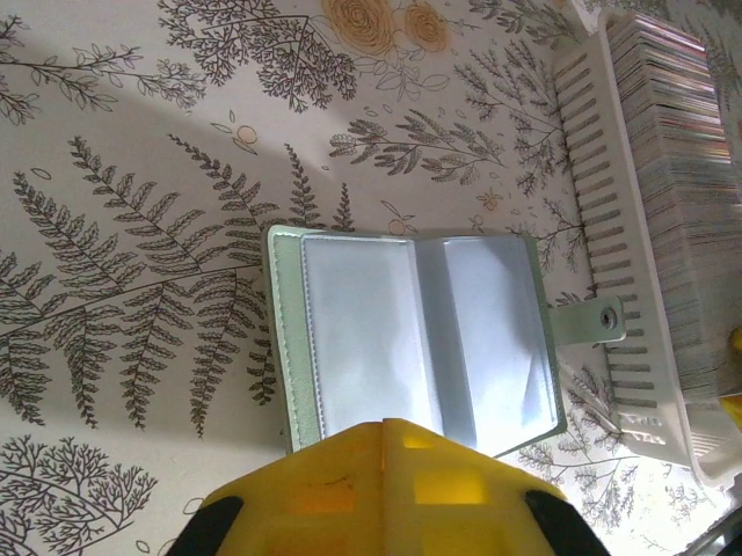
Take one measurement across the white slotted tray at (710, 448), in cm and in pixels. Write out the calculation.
Physical size ≈ 24.1 cm
Edge pixels: (571, 51), (691, 467)
Size in pixels = √((691 - 571)² + (467 - 51)²) = 433 px
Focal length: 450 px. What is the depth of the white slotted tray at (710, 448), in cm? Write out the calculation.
Depth = focal length × physical size / size in pixels = 450 × 24.1 / 433 = 25.0 cm
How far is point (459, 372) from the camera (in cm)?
19.0
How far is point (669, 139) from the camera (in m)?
0.238
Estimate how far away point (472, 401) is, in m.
0.191
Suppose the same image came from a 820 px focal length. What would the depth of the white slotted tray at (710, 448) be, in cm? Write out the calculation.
Depth = focal length × physical size / size in pixels = 820 × 24.1 / 433 = 45.6 cm
